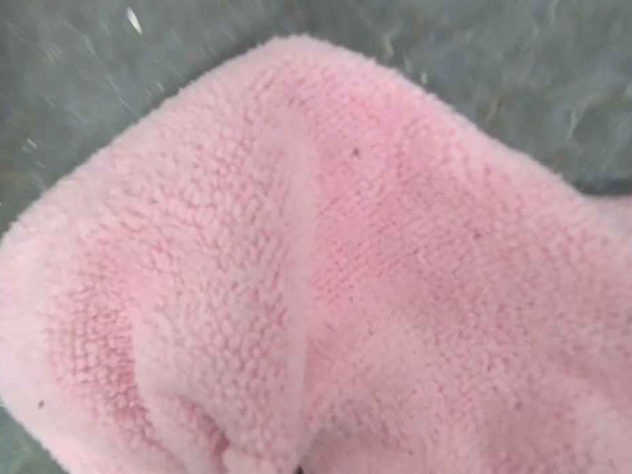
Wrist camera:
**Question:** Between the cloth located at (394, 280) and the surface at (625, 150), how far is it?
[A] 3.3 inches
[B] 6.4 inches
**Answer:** A

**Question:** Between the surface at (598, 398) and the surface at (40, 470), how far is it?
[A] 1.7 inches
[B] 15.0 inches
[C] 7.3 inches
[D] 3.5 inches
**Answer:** C

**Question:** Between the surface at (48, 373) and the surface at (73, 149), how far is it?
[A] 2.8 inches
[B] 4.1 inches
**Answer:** B

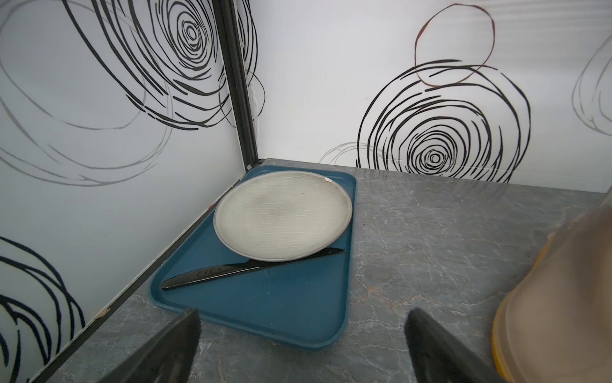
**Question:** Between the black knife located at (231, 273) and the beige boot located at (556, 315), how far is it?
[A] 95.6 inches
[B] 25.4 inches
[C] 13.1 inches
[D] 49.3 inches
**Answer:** C

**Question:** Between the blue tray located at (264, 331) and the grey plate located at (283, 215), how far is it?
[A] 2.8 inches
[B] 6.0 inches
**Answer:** B

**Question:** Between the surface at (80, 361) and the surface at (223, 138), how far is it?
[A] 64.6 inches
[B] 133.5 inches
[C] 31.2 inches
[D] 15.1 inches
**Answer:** D

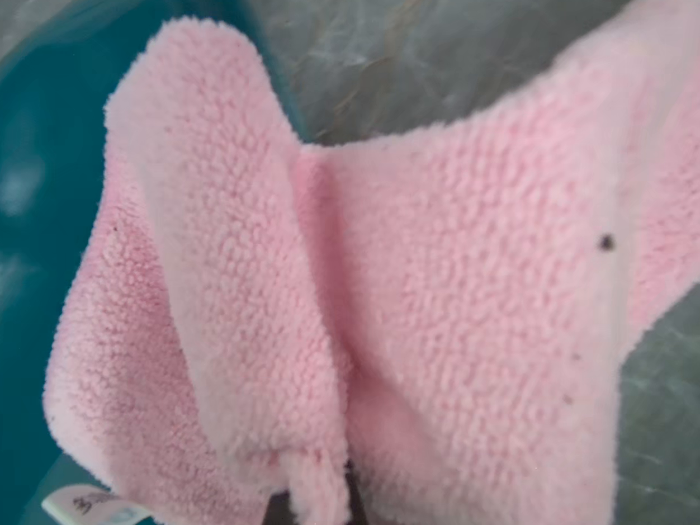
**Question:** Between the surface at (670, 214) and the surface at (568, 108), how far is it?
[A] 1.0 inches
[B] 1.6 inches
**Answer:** B

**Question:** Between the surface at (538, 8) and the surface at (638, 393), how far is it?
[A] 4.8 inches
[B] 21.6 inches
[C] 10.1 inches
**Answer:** A

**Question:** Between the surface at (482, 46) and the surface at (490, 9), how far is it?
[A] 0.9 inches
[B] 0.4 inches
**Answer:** B

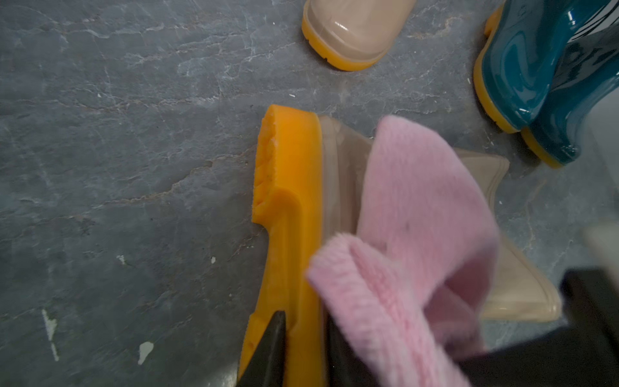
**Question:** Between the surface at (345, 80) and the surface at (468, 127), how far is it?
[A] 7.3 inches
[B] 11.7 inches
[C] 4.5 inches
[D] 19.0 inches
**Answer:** A

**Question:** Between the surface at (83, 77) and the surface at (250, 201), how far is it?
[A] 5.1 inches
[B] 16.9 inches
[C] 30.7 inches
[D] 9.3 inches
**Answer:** A

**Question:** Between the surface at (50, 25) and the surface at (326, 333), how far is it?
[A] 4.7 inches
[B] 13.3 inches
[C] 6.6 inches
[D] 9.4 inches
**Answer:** D

